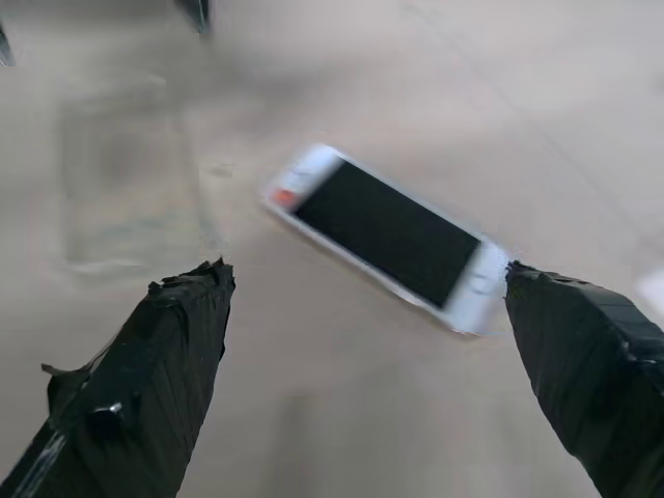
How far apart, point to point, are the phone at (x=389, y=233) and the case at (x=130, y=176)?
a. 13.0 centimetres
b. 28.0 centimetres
a
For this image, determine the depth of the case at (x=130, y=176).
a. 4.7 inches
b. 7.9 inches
b
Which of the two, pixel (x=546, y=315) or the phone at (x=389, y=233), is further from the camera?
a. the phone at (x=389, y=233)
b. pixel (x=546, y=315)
a
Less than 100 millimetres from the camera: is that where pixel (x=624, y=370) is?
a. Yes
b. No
a
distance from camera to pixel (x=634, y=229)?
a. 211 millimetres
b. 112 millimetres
a
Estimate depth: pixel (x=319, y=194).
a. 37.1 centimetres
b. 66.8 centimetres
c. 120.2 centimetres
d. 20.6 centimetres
d
